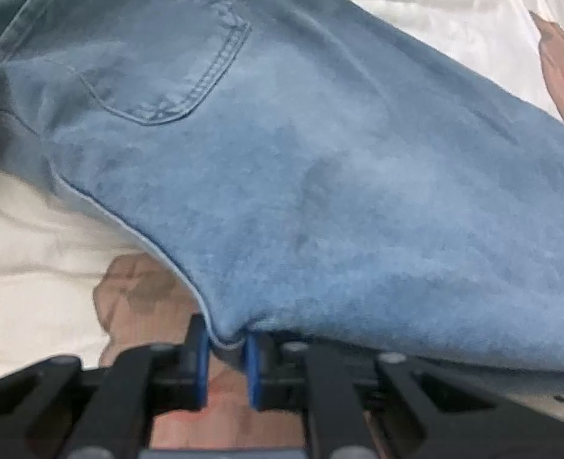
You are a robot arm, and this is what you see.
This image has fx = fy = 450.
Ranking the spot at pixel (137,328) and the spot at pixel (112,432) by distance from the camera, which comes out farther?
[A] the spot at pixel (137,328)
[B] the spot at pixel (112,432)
A
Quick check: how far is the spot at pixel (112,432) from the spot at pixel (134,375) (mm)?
22 millimeters
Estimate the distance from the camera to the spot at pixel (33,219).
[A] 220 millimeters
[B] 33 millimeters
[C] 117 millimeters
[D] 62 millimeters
A
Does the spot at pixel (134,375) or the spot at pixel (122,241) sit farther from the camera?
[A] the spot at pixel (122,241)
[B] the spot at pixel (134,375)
A
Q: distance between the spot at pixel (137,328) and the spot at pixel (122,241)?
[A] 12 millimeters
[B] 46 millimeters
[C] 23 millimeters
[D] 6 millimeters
B
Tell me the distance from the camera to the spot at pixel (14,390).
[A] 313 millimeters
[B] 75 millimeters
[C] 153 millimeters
B
